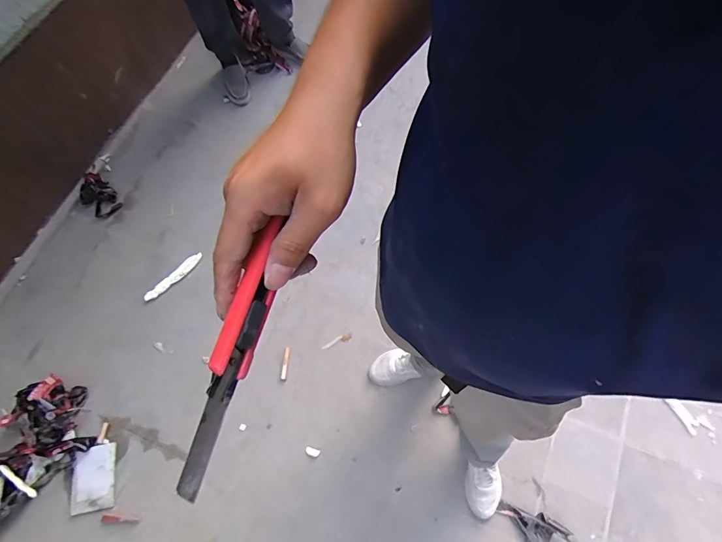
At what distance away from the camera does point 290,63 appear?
72.47 inches

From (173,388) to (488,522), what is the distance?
1112mm

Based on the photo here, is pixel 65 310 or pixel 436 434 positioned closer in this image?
pixel 436 434

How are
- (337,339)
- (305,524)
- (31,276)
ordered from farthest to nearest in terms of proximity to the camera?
(31,276)
(337,339)
(305,524)

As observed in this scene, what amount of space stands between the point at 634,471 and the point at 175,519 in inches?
54.92

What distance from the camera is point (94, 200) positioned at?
5.391 feet

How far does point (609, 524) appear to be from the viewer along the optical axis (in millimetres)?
1159

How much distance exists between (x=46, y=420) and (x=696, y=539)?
1980 millimetres

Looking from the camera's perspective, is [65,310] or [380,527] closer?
[380,527]

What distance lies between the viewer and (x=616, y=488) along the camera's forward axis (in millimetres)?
1182

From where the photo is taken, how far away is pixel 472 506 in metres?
1.18

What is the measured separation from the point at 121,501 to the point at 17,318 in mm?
836

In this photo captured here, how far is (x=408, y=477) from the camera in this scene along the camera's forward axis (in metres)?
1.23

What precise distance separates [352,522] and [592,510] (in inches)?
27.95

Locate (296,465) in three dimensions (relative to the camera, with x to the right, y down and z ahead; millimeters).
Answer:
(-201, 609, 1238)

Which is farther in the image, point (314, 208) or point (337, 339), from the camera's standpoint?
point (337, 339)

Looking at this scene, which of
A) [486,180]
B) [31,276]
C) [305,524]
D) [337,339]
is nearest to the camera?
[486,180]

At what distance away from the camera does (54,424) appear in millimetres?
1247

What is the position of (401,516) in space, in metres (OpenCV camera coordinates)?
(0.122, 0.734, 1.186)

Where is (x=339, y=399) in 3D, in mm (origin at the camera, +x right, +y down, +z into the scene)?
(-73, 431, 1324)

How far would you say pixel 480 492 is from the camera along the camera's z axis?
3.831 ft

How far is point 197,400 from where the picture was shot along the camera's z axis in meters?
1.40

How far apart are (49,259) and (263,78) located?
1.17 meters
